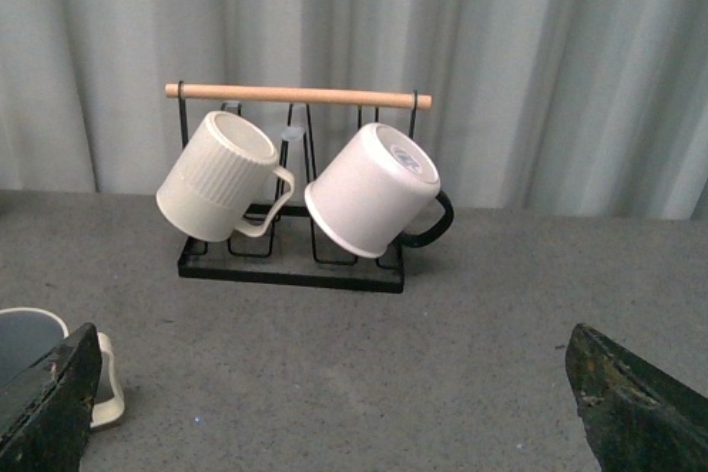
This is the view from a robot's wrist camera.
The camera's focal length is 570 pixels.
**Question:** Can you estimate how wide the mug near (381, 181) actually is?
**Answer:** 0.109 metres

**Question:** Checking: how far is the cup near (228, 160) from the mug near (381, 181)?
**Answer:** 0.129 metres

